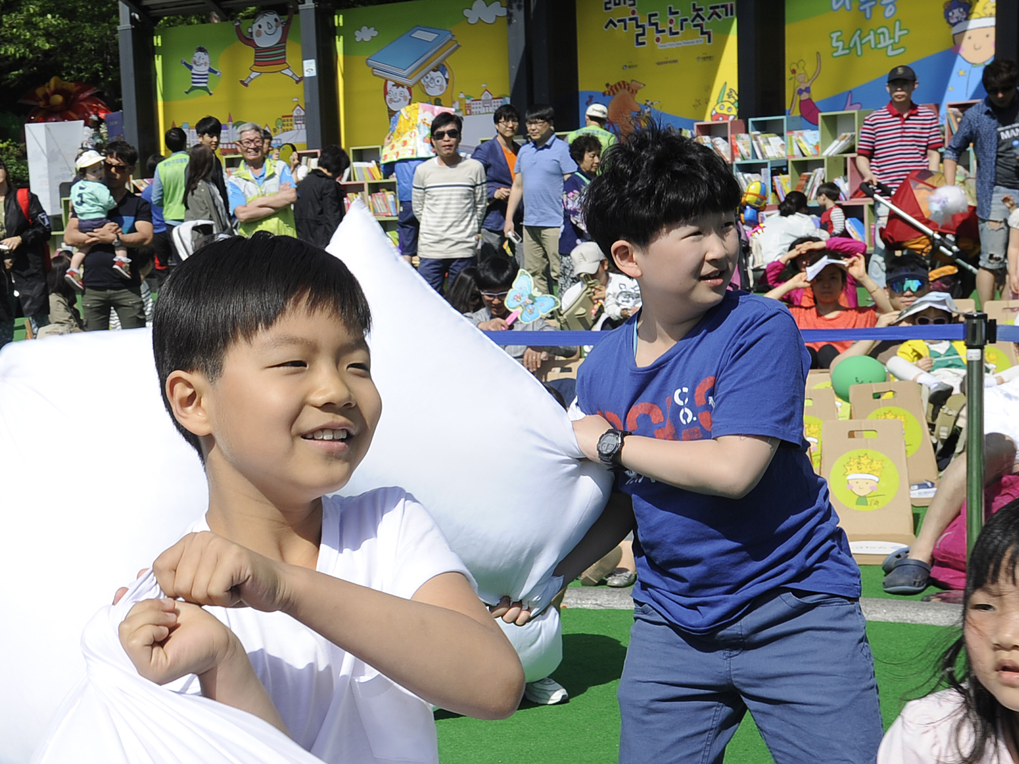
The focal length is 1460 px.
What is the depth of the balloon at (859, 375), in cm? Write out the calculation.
Opposite edges: (833, 391), (884, 364)
Actual size ≈ 26.4 cm
Size in the image = √((884 - 833)² + (391 - 364)²) = 58 px
Distance from the camera = focal length × actual size / size in the image = 1460 × 26.4 / 58 = 664.6 cm
